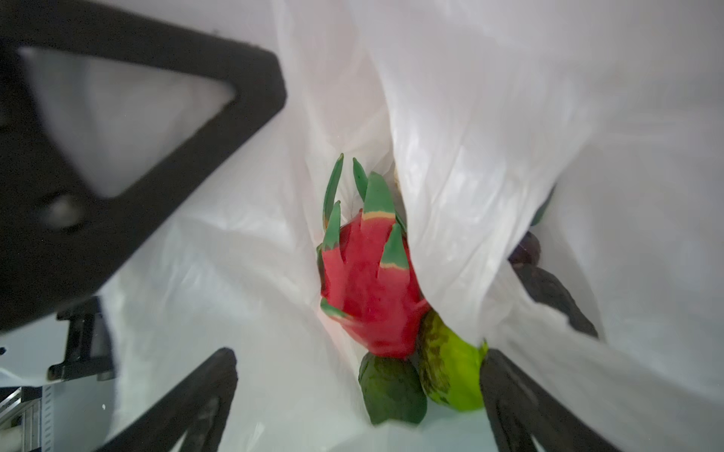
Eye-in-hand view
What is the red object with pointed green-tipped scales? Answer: A dragon fruit
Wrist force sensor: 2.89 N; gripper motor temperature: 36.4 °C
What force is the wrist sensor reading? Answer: The wrist force sensor is reading 2.89 N.
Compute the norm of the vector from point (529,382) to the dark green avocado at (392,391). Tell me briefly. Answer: Somewhere around 6.3 in.
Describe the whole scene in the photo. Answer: The camera looks down into folds of thin white plastic-like material, where a dragon fruit and several green or dark fruit-like items are nestled. Dark gripper parts show at the left and along the bottom edge. Some of the items on the right are partly hidden by the folds.
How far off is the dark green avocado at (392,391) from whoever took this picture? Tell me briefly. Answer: That's 8.3 in.
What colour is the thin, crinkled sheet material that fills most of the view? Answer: White
